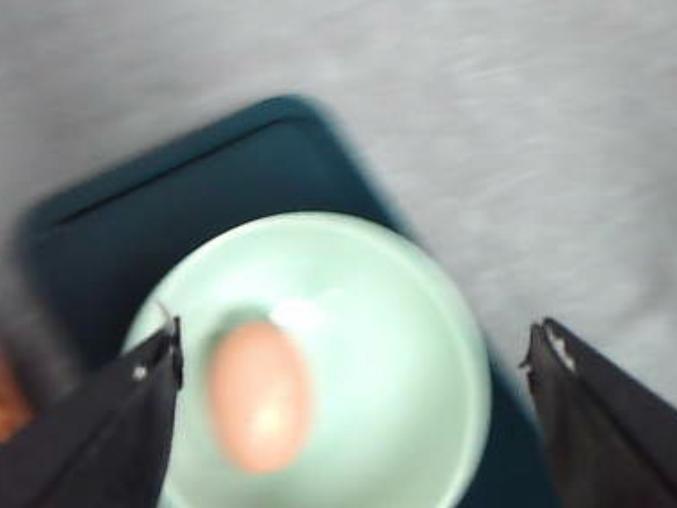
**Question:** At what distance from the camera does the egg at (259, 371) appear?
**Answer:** About 0.344 m

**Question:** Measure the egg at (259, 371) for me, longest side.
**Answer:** About 0.061 m

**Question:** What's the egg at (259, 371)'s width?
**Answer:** About 0.043 m

